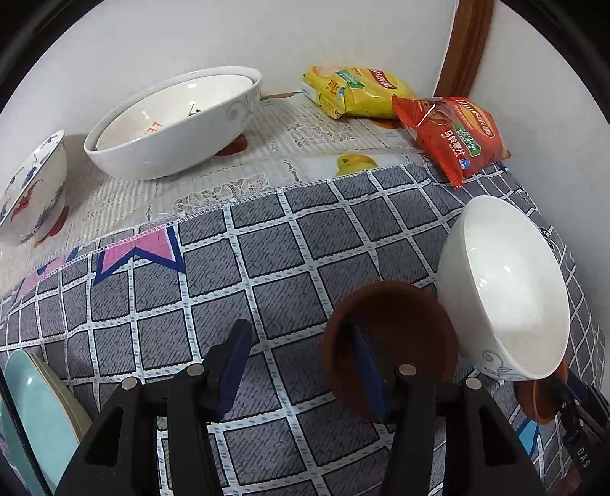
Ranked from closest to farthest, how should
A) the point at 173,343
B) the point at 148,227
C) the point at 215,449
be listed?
the point at 215,449
the point at 173,343
the point at 148,227

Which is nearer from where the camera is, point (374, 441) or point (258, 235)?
point (374, 441)

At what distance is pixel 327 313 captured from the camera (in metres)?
0.136

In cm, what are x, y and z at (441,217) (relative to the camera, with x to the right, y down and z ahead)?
(12.1, -4.1, 17.4)

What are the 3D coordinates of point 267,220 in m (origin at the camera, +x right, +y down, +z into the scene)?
(-0.024, -0.032, 0.164)

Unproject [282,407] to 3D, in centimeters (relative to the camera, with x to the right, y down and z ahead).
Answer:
(-1.0, 7.6, 10.9)

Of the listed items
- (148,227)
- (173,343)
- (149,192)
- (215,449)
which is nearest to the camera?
(215,449)

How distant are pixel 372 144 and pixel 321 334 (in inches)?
8.30

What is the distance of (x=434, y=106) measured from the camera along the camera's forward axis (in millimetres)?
177

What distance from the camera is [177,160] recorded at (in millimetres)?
156

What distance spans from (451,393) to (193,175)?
23.4 centimetres

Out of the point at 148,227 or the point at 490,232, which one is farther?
the point at 148,227

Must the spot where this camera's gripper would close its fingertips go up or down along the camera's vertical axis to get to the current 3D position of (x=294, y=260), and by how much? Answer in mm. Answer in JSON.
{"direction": "up", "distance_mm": 38}

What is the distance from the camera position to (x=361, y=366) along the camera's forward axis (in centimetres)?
9.2

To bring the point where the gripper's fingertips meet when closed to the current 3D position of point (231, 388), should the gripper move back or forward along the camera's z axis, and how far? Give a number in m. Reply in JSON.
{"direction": "back", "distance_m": 0.052}

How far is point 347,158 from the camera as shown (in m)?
0.196

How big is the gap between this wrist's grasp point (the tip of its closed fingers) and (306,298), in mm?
18

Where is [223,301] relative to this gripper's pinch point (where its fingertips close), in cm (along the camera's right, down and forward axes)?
(-4.7, -1.3, 0.6)

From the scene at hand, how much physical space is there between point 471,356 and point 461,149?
193mm

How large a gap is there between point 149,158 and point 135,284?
95mm

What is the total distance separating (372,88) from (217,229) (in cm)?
25.4

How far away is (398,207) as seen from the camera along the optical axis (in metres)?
0.174

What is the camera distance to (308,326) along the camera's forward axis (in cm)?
13.2

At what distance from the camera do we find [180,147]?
5.71 inches

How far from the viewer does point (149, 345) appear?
0.389 ft

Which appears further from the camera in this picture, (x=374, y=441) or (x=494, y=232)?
(x=494, y=232)

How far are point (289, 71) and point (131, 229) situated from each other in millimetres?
315
